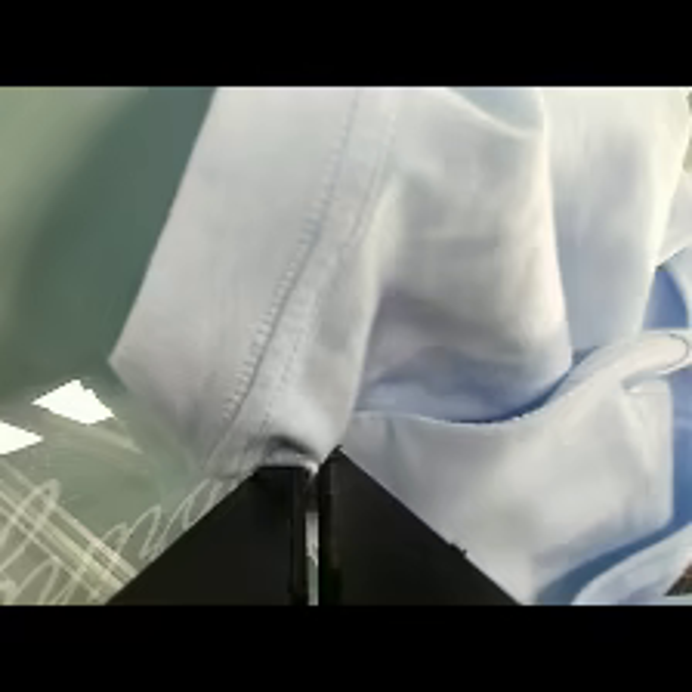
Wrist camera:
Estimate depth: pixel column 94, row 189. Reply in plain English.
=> About 150 millimeters.
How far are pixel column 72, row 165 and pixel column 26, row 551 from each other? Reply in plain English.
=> 88 millimeters or so.
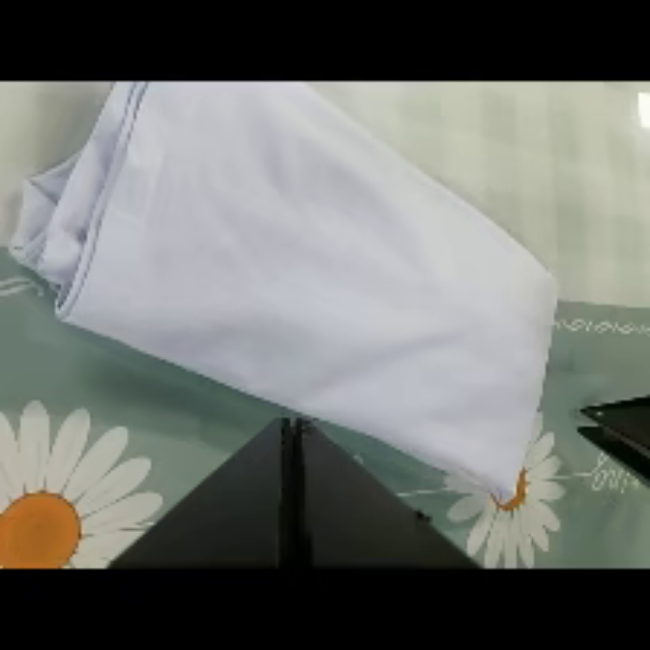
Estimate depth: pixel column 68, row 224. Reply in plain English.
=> About 337 millimeters.
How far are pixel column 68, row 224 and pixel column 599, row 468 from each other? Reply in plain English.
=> 430 millimeters or so.
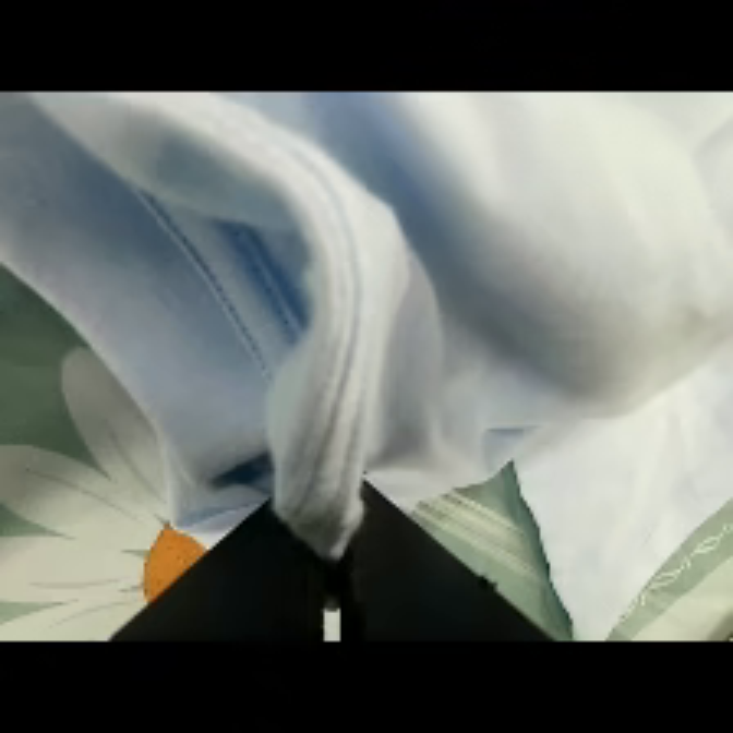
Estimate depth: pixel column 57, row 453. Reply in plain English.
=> About 149 millimeters.
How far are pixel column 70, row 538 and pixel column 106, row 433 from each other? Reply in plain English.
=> 23 millimeters or so.
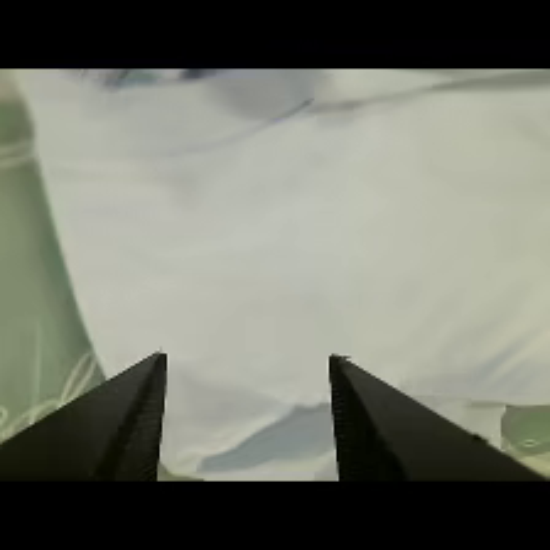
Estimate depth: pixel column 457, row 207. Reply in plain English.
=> About 274 millimeters.
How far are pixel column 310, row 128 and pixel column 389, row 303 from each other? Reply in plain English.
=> 110 millimeters or so.
